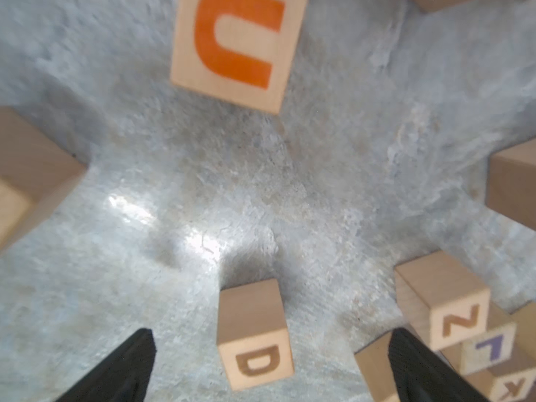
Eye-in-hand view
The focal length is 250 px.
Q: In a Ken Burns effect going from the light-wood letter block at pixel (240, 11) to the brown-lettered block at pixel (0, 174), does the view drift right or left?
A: Left
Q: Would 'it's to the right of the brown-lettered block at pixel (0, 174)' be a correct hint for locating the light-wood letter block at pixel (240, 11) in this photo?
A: Yes
